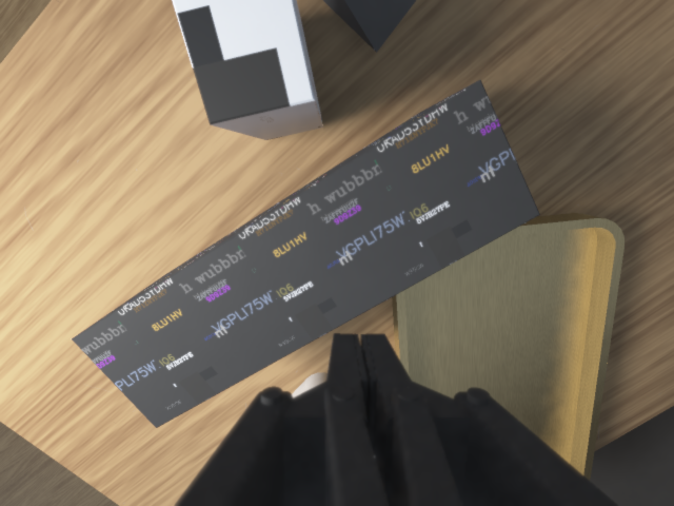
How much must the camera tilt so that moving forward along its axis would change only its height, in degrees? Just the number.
16

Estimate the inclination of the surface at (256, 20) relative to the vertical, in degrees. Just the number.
90

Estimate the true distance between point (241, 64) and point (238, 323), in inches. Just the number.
5.0

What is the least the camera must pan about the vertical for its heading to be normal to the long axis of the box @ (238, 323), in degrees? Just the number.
32

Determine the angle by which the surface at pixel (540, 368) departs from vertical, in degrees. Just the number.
90

